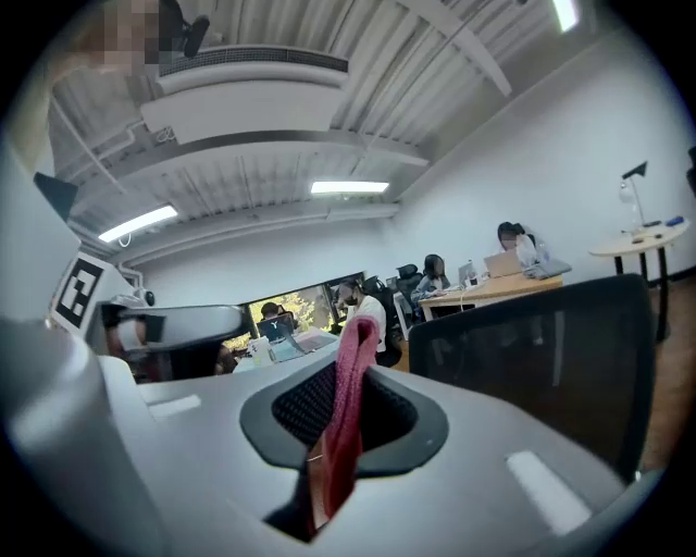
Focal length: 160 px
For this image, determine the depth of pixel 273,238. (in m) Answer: 2.95m.
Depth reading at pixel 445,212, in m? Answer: 2.42m.
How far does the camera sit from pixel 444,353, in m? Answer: 0.29m.
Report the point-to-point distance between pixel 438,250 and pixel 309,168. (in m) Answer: 2.56m.
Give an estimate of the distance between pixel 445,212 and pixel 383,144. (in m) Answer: 1.46m.
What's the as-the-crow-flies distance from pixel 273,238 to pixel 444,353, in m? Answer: 3.26m.
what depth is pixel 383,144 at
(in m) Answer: 1.87m.
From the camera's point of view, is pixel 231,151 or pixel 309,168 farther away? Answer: Pixel 309,168.
